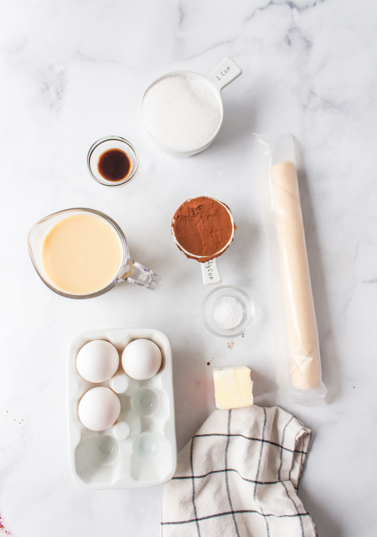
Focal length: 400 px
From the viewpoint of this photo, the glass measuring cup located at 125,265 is 15.2 in away.
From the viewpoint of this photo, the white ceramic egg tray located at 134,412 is 15.9 in away.
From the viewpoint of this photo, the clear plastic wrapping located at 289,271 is 16.5 in away.
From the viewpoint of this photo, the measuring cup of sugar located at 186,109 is 16.2 in away.
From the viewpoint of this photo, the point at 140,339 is 15.2 in away.
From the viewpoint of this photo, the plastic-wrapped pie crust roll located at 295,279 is 16.3 in away.
